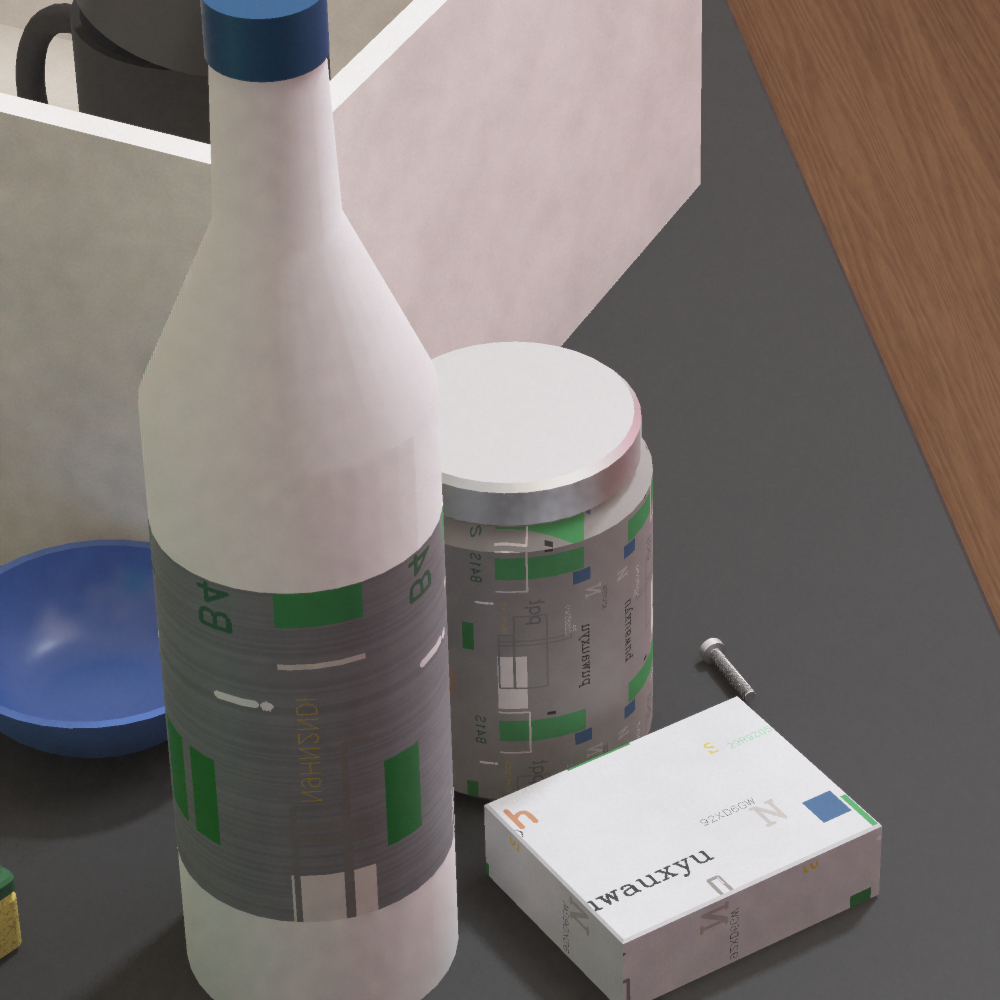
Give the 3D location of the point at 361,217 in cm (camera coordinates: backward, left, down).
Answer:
(-120.9, 4.1, -8.4)

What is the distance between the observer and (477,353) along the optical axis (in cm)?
117.0

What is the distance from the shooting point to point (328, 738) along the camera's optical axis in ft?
3.447

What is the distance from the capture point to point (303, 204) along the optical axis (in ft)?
3.226

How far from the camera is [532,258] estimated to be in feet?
4.385

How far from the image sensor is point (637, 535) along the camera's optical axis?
114.8 centimetres

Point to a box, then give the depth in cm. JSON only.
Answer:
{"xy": [682, 851], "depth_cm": 112.7}

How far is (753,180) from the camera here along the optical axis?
146.2 cm

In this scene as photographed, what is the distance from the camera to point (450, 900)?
1.119 m

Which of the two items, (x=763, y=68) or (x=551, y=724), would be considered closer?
(x=551, y=724)

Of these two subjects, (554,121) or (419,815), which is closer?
(419,815)

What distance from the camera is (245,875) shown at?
1082mm

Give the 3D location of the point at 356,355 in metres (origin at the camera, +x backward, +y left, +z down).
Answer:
(-1.001, 0.035, -0.035)

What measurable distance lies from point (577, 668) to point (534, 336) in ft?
0.737

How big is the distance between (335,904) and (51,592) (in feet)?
0.660

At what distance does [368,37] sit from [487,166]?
0.212 m

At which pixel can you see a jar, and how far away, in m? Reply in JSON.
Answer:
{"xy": [543, 562], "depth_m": 1.129}

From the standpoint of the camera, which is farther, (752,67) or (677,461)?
(752,67)

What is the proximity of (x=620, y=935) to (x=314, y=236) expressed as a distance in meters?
0.225
